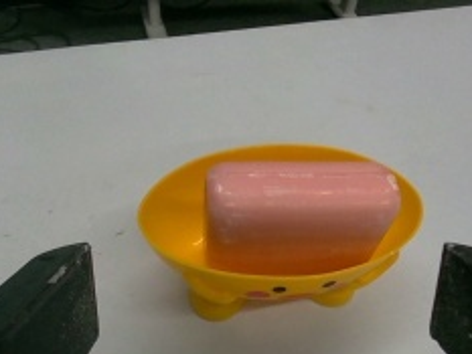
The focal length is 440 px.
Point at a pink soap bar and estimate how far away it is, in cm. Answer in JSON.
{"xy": [302, 215], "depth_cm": 17.0}
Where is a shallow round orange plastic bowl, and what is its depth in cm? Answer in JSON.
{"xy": [173, 203], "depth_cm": 20.5}
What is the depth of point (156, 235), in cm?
19.4
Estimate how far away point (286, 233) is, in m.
0.174
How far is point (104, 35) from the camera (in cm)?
148.6
